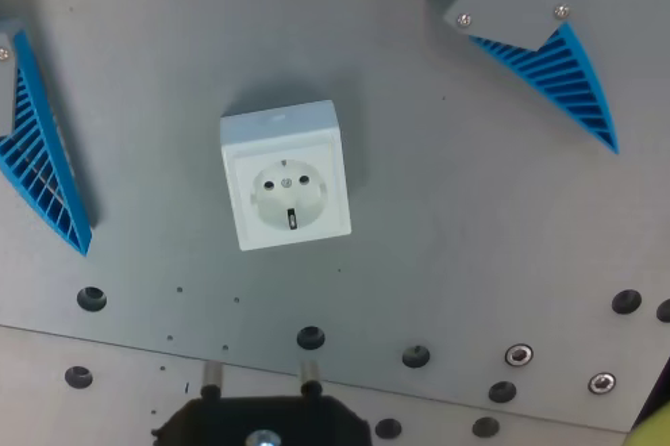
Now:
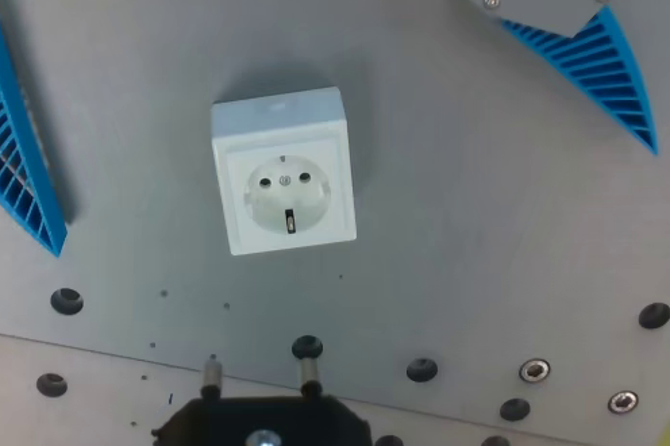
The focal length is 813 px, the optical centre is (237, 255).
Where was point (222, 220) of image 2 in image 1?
[230, 222]
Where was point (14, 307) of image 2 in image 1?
[44, 305]
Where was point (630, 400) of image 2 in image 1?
[608, 382]
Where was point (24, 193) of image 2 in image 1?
[55, 201]
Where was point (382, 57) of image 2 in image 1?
[371, 72]
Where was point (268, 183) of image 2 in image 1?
[271, 185]
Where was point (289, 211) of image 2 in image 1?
[291, 210]
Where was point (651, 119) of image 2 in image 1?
[611, 122]
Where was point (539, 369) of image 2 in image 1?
[523, 354]
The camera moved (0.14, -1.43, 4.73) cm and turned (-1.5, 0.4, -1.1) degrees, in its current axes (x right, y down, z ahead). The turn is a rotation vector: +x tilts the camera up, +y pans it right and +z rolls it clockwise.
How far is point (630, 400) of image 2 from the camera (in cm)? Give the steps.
In image 1: (608, 382)
Lens distortion: small
Without the rotation = (608, 382) rotated by (1.5, -0.4, 1.1) degrees = (597, 367)
Disparity in x = 597 - 630 = -33 px
Pixels from centre = 597 - 237 = 360 px
Depth = (focal length * move right - pixels from centre * move ahead) / disparity = (813 * 0.14 - 360 * 4.73) / (-33) = (113.82 - 1702.8) / (-33) = -1588.98 / (-33) = 48.2 cm
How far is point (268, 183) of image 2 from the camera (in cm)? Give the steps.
In image 1: (271, 185)
Lens distortion: small
Without the rotation = (271, 185) rotated by (1.5, -0.4, 1.1) degrees = (267, 164)
Disparity in y = 164 - 183 = -19 px
Pixels from centre = 164 - 255 = -91 px
Depth = (focal length * move down - pixels from centre * move ahead) / disparity = (813 * (-1.43) - (-91) * 4.73) / (-19) = (-1162.59 - (-430.43)) / (-19) = -732.16 / (-19) = 38.5 cm
